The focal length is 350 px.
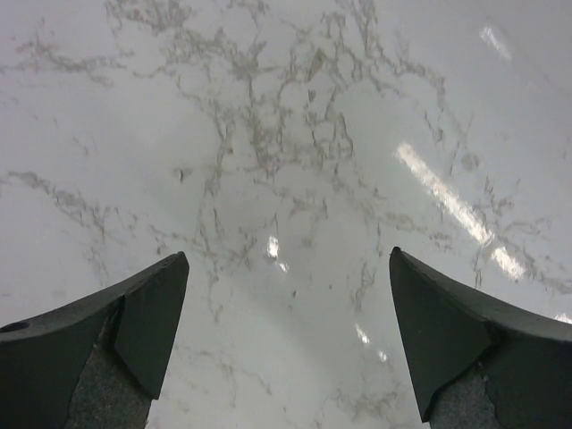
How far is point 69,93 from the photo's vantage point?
27.1 centimetres

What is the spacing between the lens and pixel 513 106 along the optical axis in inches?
9.98

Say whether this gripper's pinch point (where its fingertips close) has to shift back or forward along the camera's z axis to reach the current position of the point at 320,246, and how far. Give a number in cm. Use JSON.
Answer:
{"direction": "forward", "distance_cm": 12.1}

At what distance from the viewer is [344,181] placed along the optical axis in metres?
0.27

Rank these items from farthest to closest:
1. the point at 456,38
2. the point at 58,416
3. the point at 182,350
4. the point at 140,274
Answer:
the point at 182,350
the point at 456,38
the point at 140,274
the point at 58,416

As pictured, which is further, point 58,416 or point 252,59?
point 252,59

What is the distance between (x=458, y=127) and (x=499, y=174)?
46 mm

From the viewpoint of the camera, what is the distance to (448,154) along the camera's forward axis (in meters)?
0.26

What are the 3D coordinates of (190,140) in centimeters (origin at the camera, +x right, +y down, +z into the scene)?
(-7.7, -5.8, 26.9)

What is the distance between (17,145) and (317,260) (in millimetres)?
256

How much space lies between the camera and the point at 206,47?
0.26m

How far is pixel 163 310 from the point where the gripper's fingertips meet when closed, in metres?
0.05

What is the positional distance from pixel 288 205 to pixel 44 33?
0.758 ft

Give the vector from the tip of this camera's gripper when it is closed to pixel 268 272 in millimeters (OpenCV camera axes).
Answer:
(-16, 25, 124)

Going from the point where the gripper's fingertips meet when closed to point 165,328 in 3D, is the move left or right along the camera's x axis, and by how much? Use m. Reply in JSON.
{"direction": "left", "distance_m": 0.042}

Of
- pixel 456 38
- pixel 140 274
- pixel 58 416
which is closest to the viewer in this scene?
pixel 58 416

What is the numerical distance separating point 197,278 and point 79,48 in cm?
20.0

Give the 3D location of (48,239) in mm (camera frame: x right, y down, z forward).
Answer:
(-196, 19, 281)

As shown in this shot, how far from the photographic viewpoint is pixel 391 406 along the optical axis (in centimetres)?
27.6

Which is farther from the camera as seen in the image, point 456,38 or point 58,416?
point 456,38

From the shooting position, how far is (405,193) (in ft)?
0.86

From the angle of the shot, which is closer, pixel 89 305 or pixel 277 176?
pixel 89 305

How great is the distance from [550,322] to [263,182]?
21.2cm

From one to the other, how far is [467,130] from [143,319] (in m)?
0.25

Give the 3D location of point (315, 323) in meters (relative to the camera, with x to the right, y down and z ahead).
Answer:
(0.020, 0.085, 0.275)

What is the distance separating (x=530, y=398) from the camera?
0.06m

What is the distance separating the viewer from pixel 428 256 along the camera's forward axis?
0.27 meters
